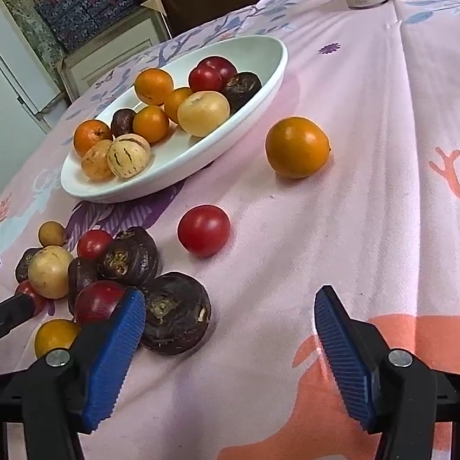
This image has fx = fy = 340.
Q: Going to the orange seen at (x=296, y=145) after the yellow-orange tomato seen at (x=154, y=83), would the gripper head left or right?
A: Right
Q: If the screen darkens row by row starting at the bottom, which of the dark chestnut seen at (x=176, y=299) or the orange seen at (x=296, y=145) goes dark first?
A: The dark chestnut
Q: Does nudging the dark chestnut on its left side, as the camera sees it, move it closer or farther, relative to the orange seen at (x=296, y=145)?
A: Closer
